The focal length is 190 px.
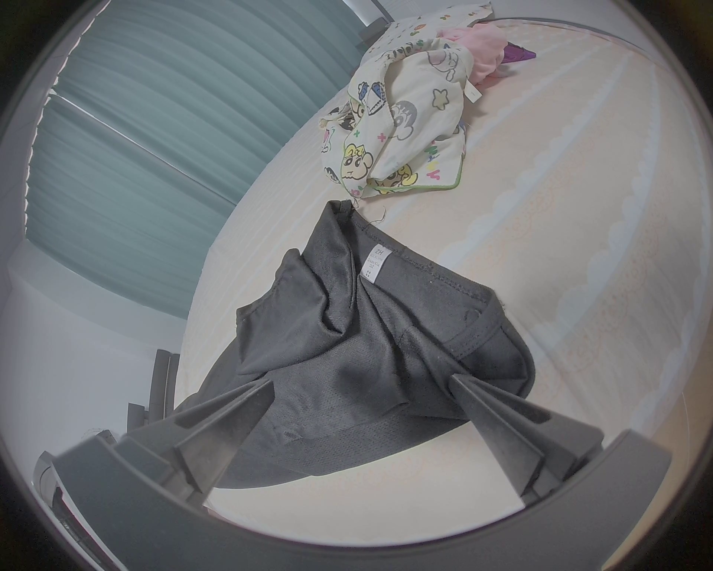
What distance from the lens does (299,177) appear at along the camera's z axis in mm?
398

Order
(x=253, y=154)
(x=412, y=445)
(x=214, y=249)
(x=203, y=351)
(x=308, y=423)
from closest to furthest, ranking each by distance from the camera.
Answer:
(x=412, y=445)
(x=308, y=423)
(x=203, y=351)
(x=214, y=249)
(x=253, y=154)

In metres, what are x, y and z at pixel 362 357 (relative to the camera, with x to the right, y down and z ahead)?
(0.004, 0.047, 0.123)

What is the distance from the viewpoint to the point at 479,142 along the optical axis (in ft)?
0.451

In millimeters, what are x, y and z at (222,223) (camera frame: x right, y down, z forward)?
(-1123, -532, 1386)

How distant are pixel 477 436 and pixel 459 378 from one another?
1.39 inches

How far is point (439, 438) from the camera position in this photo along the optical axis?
0.269ft

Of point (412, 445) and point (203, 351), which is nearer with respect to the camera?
point (412, 445)

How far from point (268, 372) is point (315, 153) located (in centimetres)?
47.5

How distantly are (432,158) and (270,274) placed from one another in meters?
0.262

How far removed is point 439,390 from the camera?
0.091 m

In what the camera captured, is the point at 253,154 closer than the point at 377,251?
No

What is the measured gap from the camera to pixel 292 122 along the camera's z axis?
1074 millimetres

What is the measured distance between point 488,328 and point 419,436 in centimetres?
6.9

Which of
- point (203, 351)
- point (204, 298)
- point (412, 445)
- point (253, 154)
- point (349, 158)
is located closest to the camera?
point (412, 445)

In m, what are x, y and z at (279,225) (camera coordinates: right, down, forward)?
(-0.146, -0.117, 0.347)

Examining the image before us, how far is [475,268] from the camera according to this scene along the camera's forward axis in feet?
0.357

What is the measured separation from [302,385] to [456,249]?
155 mm

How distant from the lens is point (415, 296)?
127mm

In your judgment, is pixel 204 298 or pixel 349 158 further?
pixel 204 298

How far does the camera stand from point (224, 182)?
118.2cm

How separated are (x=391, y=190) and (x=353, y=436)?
199 millimetres

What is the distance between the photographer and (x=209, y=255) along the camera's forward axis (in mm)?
1028
